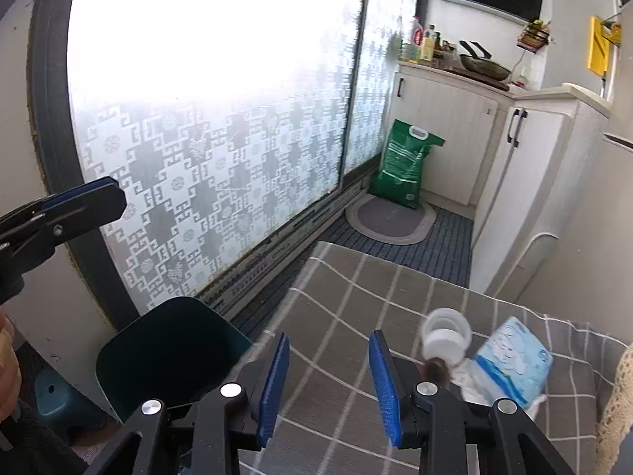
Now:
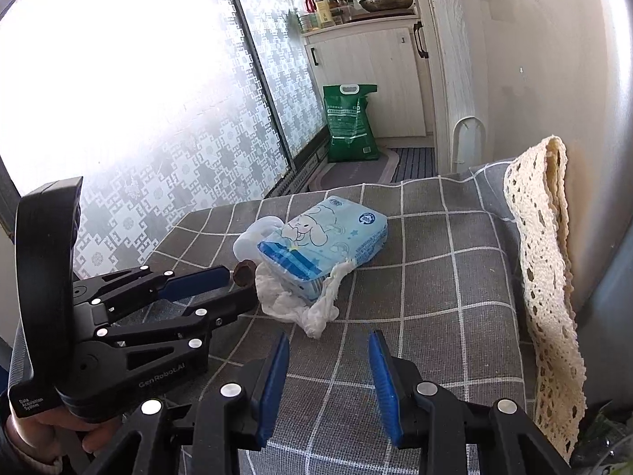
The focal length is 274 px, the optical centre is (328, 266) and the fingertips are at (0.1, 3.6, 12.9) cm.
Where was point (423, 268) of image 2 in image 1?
[558, 401]
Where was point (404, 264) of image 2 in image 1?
[547, 395]
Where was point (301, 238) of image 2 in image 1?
[507, 361]
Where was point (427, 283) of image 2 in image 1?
[560, 415]
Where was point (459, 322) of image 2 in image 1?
[575, 447]
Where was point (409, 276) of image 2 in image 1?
[549, 406]
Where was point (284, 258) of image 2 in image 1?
[499, 381]
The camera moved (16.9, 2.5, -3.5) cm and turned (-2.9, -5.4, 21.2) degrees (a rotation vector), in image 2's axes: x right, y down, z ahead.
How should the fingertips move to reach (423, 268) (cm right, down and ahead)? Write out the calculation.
Same point in image 1: (558, 401)
Lens distortion: too large to triangulate
Depth by eye ≈ 16.1 cm
Right of the camera ≈ 5.8 cm
Down from the camera ≈ 0.1 cm
Offset = (right, down, depth) - fingertips = (5.8, 0.1, 16.1) - (0.1, 3.6, 12.9) = (5.7, -3.5, 3.2) cm
Would the fingertips close on that exact spot? no
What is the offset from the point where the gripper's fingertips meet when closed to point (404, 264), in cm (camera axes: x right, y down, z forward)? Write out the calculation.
Same point in image 1: (547, 395)
Lens distortion: too large to triangulate
Depth by eye ≈ 17.0 cm
Right of the camera ≈ 4.9 cm
Down from the camera ≈ -0.2 cm
Offset = (right, down, depth) - fingertips = (4.9, -0.2, 17.0) - (0.1, 3.6, 12.9) = (4.8, -3.8, 4.1) cm
Would the fingertips close on that exact spot? no
